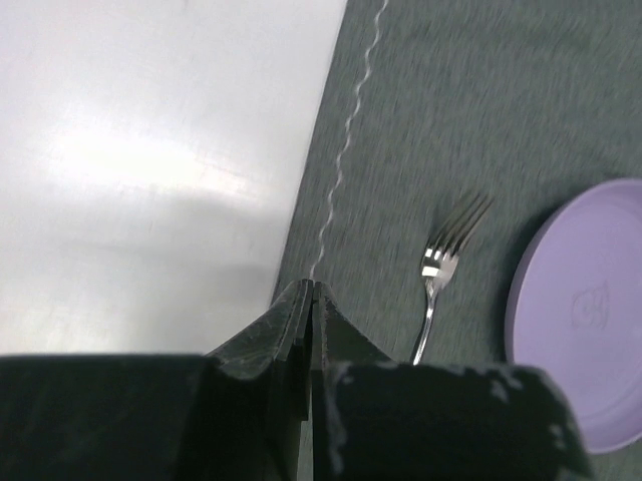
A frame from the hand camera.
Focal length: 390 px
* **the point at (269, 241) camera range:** 9 in
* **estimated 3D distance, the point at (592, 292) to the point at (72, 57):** 15 in
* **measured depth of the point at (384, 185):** 9 in
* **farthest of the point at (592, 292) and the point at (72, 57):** the point at (592, 292)
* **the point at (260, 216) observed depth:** 8 in
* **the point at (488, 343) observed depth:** 11 in
